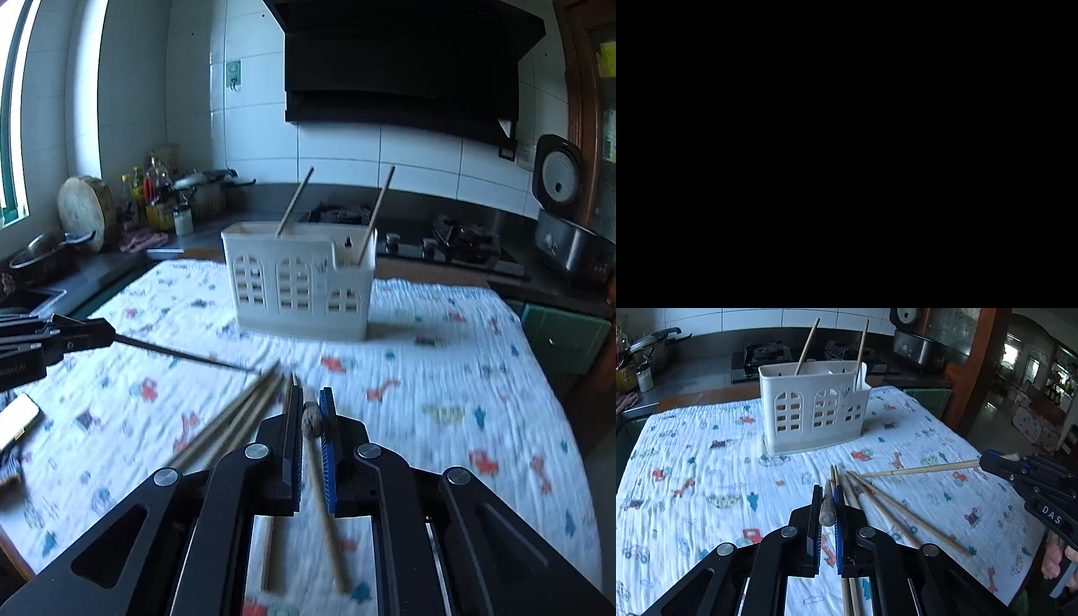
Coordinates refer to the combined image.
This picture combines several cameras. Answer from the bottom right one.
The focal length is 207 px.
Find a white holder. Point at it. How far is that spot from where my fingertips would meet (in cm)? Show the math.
Where the fingertips would meet: at (828, 493), depth ≈ 13.1 cm
White holder: at (814, 405), depth ≈ 32.6 cm
Ahead = object depth − fingertip depth = 32.6 − 13.1 = 19.5 cm
Right of the fingertips ≈ -2.2 cm
Down from the fingertips ≈ -8.9 cm
Total distance = √(ahead² + right² + down²) = √(19.5² + (-2.2)² + (-8.9)²) = 21.5 cm
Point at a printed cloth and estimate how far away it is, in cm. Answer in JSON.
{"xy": [692, 491], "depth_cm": 26.4}
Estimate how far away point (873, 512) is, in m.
0.279
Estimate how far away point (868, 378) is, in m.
0.757
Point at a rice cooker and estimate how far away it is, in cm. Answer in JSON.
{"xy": [909, 333], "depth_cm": 96.2}
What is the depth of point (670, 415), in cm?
41.3
